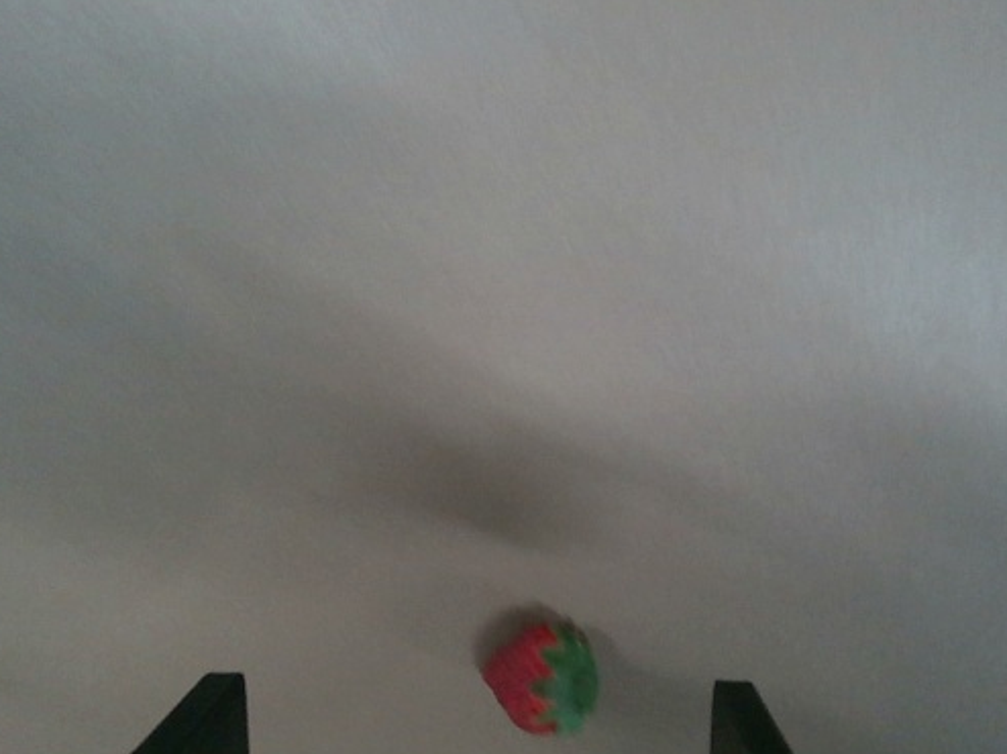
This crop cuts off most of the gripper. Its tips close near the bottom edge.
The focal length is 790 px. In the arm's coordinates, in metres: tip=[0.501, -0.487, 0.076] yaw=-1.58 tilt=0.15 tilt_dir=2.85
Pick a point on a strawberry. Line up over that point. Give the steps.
Strawberry: pixel (539, 673)
Where the gripper would land: (507, 568)
Gap right in the picture ~ 0.009 m
Gap up in the picture ~ -0.026 m
Picture right, in the arm's axes = (cos(yaw), sin(yaw)) = (cos(-1.58), sin(-1.58)) = (-0.009, -1.000)
Picture up, in the arm's axes = (-sin(yaw), cos(yaw)) = (1.000, -0.009)
Move = gap right * picture right + gap up * picture up = 0.009 * (-0.009, -1.000) + (-0.026) * (1.000, -0.009) = (-0.026, -0.009) m
Goal = tip + move = (0.501, -0.487) + (-0.026, -0.009) = (0.475, -0.496) m
Length of the move = sqrt((-0.026)**2 + (-0.009)**2) = 0.028 m
Lined up before the move (within 0.02 m)? 0.028 >= 0.02, so no
